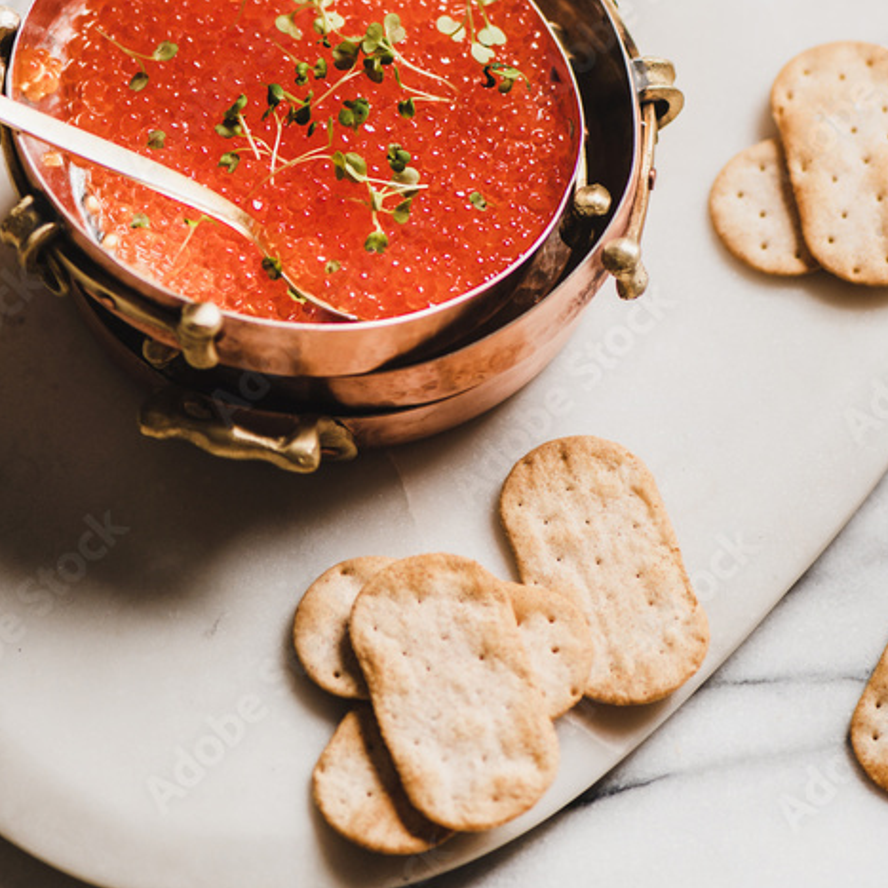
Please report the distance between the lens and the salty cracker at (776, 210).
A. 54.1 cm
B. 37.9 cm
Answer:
A
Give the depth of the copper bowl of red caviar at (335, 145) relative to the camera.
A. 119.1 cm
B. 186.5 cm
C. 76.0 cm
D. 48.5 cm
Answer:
D
